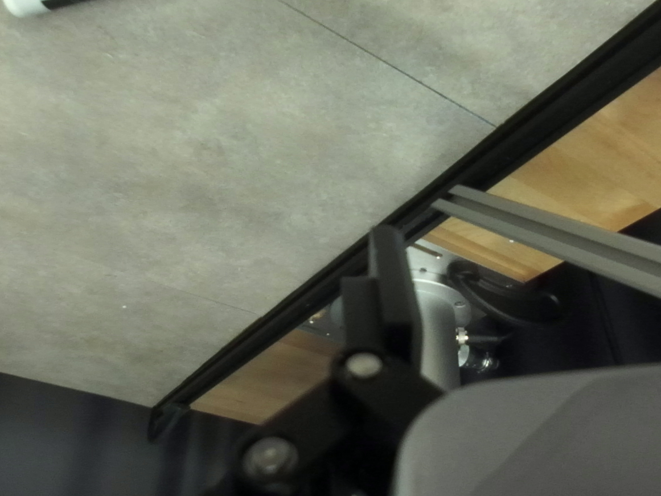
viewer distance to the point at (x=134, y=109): 0.374 meters
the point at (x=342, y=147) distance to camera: 0.387 meters
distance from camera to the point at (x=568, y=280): 0.528 meters
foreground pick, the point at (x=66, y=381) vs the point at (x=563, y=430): the point at (x=563, y=430)
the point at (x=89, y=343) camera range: 0.666 meters
